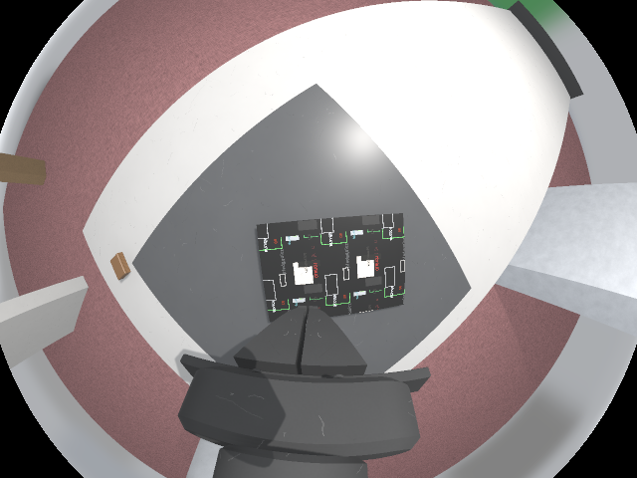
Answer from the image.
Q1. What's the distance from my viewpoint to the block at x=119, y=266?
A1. 22.4 cm.

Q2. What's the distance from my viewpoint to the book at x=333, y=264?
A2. 25.6 cm.

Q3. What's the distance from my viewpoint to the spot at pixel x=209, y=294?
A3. 25.5 cm.

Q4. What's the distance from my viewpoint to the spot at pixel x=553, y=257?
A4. 52.8 cm.

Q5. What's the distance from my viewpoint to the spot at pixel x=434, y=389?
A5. 106.1 cm.

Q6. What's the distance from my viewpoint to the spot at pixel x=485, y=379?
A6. 113.0 cm.

